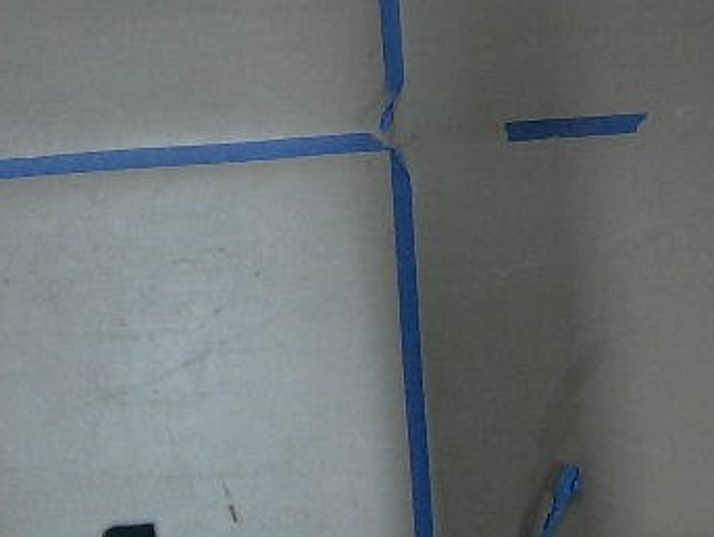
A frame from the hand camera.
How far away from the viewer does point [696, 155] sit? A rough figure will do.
About 19in.
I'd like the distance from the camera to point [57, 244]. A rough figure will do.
About 20in from the camera.
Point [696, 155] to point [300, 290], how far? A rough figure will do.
I'd say 9in.
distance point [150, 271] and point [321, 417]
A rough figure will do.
5in or so.
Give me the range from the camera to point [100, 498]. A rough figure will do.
It's 21in away.
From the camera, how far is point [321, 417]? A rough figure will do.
Roughly 21in from the viewpoint.
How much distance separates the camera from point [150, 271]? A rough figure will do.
Approximately 20in.
